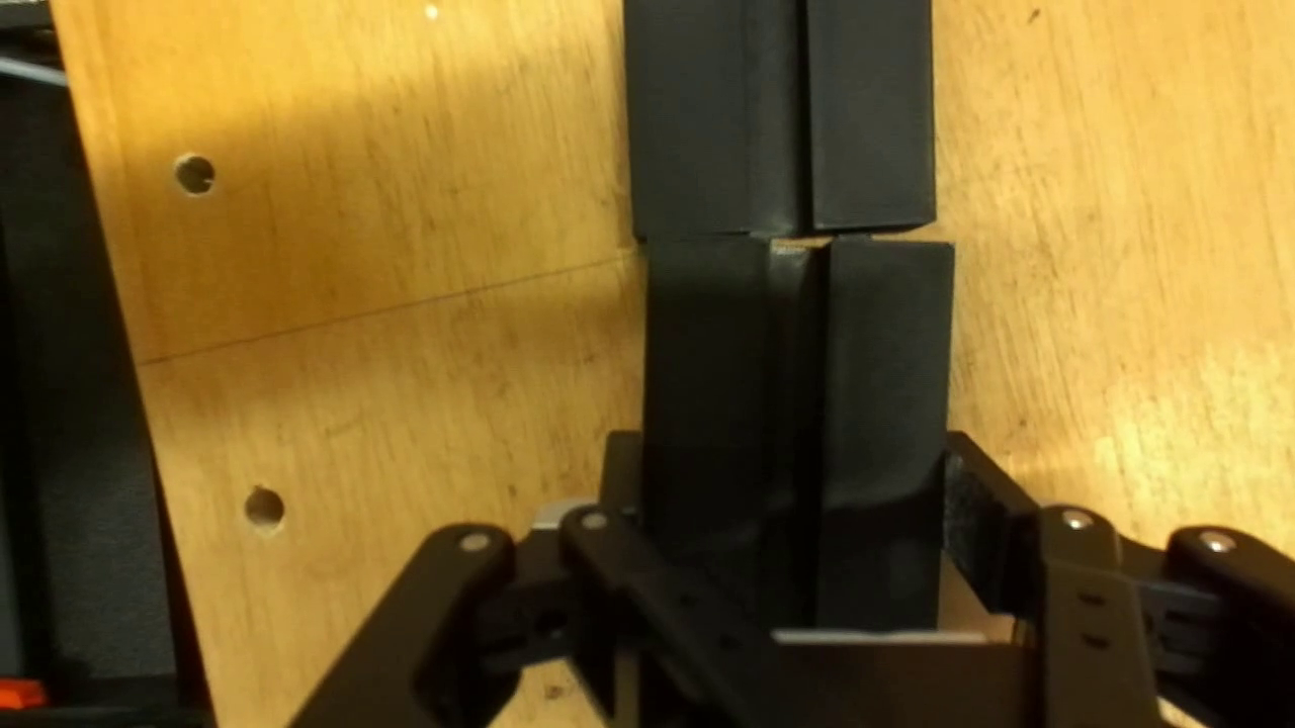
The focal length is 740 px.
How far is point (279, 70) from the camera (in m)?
0.174
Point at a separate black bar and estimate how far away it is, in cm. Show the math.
Position in the image: (892, 276)
Opposite edges: (825, 431), (944, 436)
Size in pixels = sqrt((944 - 825)**2 + (436 - 431)**2) = 119 px
Real size ~ 2.4 cm
Distance from the camera = focal length * real size / size in pixels = 740 * 2.4 / 119 = 14.9 cm
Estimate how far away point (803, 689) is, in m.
0.074
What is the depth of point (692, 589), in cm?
9.4
